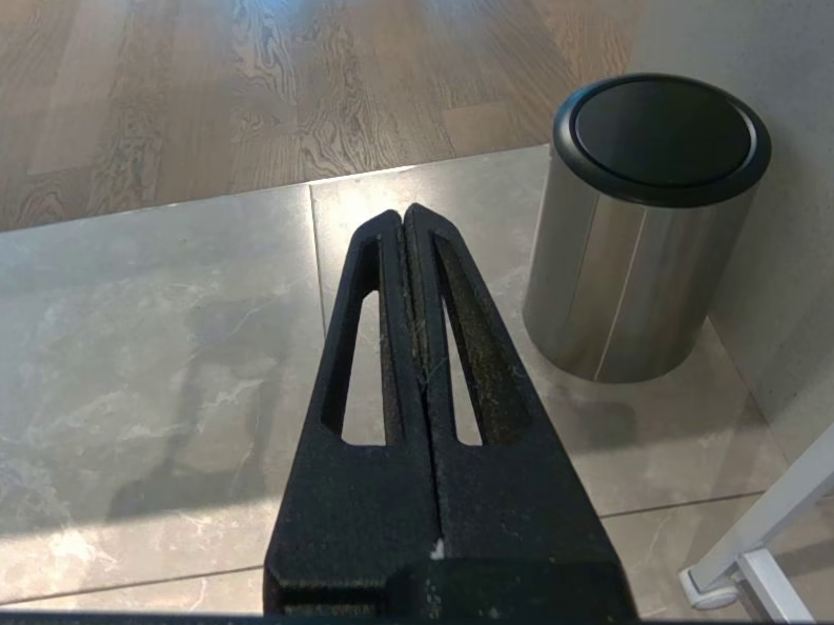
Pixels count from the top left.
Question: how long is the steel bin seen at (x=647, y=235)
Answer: 13.8 inches.

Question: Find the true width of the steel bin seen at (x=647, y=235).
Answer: 7.5 inches.

